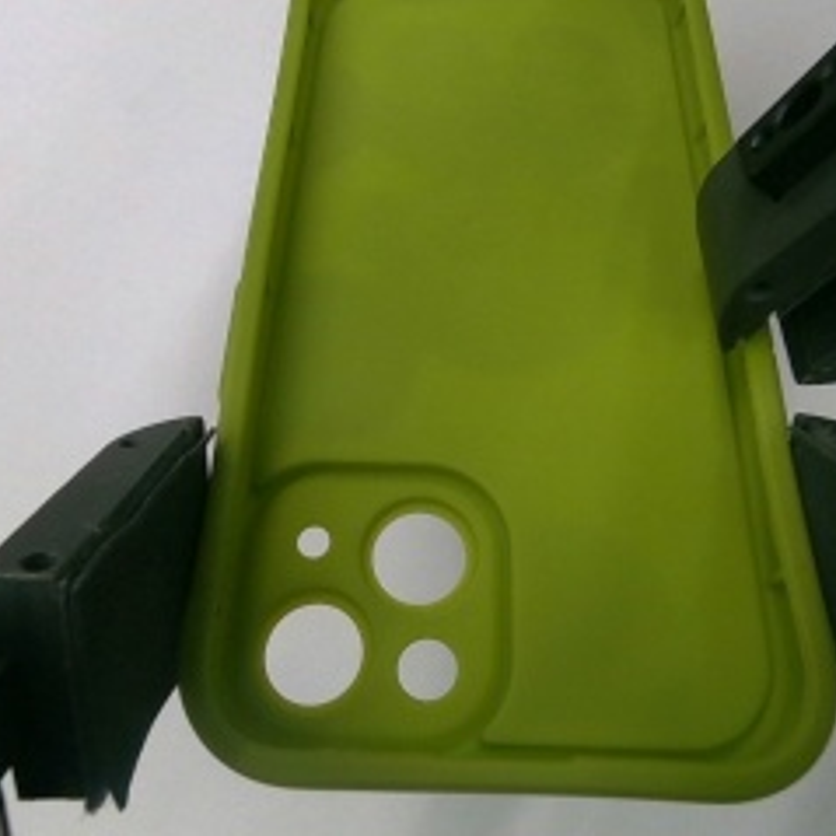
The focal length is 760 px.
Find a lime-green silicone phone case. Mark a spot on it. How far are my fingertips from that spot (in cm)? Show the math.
Where the fingertips would meet: pixel (478, 466), depth ~ 11.4 cm
Lime-green silicone phone case: pixel (480, 379), depth ~ 9.7 cm
Forward = object depth - fingertip depth = 9.7 - 11.4 = -1.7 cm
Right of the fingertips ~ -0.1 cm
Down from the fingertips ~ -1.2 cm
Distance = sqrt(forward**2 + right**2 + down**2) = sqrt((-1.7)**2 + (-0.1)**2 + (-1.2)**2) = 2.1 cm
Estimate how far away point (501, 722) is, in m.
0.079
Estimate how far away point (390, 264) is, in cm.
10.6
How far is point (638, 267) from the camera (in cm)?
10.4
